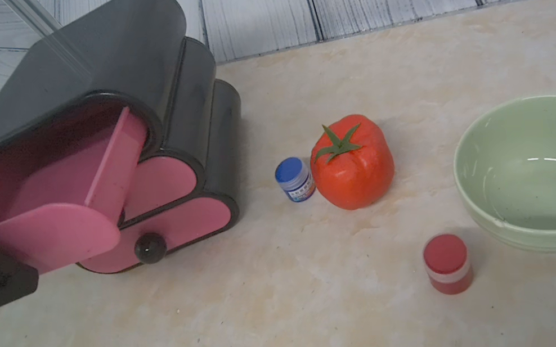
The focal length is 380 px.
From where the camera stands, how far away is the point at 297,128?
0.47 meters

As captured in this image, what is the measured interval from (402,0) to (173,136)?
1.130ft

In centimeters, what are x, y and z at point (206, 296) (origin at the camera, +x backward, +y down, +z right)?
(-38.2, 11.3, -6.7)

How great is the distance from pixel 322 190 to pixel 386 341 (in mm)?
129

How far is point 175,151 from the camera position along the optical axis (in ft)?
1.17

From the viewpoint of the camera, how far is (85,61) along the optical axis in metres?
0.36

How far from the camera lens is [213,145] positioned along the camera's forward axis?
16.66 inches

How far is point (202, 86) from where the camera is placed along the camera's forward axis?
1.434ft

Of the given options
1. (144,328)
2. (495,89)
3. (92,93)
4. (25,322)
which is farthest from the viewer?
(25,322)

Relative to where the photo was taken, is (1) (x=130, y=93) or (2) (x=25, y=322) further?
(2) (x=25, y=322)

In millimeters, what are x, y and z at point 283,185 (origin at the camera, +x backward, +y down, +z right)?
(-385, 13, 8)

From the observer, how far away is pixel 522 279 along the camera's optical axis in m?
0.25

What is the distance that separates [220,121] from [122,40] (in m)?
0.13

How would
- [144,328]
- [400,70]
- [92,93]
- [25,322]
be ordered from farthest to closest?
1. [25,322]
2. [400,70]
3. [144,328]
4. [92,93]

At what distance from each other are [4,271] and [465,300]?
306mm

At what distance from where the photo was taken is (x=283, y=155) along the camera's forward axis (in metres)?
0.45

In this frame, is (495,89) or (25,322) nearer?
(495,89)

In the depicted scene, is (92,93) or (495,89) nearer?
(92,93)

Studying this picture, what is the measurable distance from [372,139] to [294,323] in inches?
6.27

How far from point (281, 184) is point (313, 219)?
0.05m

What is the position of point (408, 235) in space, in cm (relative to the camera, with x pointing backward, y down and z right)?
(-31.1, 5.0, 11.4)

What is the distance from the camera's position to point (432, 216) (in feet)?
1.02

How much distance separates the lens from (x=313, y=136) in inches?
17.54
